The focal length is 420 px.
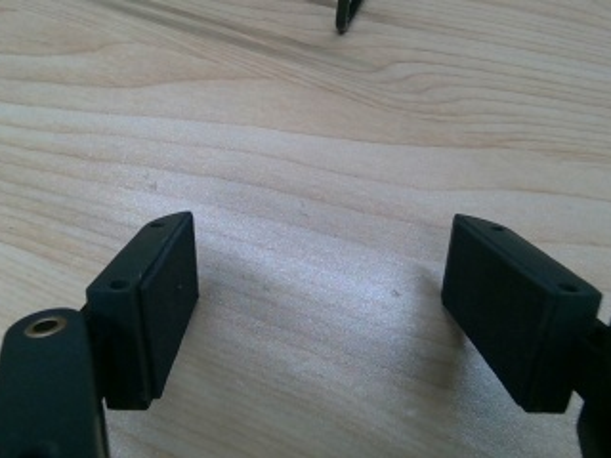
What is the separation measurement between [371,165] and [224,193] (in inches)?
1.77

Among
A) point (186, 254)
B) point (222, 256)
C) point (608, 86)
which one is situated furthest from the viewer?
point (608, 86)

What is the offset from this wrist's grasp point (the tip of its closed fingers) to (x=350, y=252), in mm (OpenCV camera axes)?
(8, 0, 0)

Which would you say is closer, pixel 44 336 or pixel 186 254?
pixel 44 336

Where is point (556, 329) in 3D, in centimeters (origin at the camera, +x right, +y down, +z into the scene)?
(3.9, 1.6, 6.7)

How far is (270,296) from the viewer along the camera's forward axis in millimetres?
106

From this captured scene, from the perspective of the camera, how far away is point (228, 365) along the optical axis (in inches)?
3.84

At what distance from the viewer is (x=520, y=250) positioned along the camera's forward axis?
7.7 centimetres

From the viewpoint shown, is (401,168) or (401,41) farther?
(401,41)

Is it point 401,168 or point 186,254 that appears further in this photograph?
point 401,168

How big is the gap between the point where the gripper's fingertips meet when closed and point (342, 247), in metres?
0.006

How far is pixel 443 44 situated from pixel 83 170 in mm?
133

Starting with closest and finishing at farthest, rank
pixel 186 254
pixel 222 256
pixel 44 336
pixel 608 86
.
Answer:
pixel 44 336
pixel 186 254
pixel 222 256
pixel 608 86

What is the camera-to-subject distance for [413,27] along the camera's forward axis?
16.0cm

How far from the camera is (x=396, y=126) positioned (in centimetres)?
13.5

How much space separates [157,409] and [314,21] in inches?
5.62

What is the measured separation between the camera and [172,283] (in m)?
0.077

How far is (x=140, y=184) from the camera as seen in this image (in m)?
0.121

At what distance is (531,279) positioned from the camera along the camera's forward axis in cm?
6.9

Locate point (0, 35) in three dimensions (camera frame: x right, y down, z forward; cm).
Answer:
(-11.5, -7.3, 15.0)

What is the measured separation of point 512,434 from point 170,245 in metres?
0.084

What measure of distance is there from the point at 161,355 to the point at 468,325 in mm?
64

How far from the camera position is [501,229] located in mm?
87

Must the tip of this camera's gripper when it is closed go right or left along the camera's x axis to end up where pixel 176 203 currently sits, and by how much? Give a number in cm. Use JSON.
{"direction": "left", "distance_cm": 4.1}

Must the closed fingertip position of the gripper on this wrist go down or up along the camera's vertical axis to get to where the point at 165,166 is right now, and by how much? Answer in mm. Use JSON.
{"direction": "up", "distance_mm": 25}

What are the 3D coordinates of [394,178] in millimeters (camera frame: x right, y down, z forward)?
(26, -15, 125)

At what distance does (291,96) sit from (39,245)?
3.51 inches
